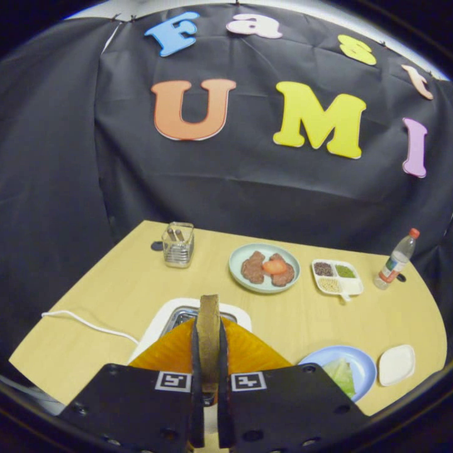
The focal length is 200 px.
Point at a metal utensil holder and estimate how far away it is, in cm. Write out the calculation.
Pixel: (177, 234)
Edges: (163, 245), (194, 245)
Size in pixels = 194 - 163 = 31 px
Physical size: about 7.9 cm
Distance from the camera = focal length * physical size / size in pixels = 200 * 7.9 / 31 = 51.0 cm
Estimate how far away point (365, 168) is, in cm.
60.2
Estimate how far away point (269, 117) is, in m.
0.60
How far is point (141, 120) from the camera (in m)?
0.66
